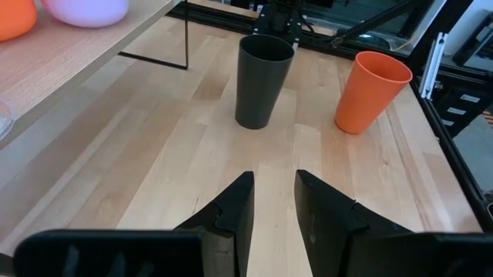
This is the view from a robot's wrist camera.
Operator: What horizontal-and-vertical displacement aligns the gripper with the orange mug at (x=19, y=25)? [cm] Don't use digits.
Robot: Left: twenty-two centimetres; up: eight centimetres
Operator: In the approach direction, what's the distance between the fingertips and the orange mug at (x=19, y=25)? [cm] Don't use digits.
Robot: Fifteen centimetres
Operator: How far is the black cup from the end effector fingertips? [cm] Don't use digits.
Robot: Twenty-seven centimetres
